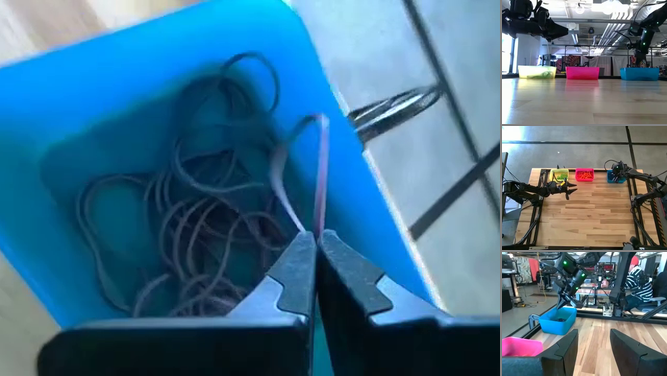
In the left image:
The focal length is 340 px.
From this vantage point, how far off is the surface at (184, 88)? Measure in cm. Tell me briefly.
The depth of the surface at (184, 88) is 18.2 centimetres.
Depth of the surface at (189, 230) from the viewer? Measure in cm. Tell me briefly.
In camera coordinates, the surface at (189, 230) has a depth of 17.3 centimetres.
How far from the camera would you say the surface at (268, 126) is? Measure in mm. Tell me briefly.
In this image, the depth of the surface at (268, 126) is roughly 192 millimetres.
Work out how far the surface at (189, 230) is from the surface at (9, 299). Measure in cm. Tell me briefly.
The real-world distance between the surface at (189, 230) and the surface at (9, 299) is approximately 8.0 centimetres.
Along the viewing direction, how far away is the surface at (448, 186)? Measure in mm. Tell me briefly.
From where the picture was taken, the surface at (448, 186) is about 1473 millimetres away.
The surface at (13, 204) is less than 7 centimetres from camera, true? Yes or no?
No
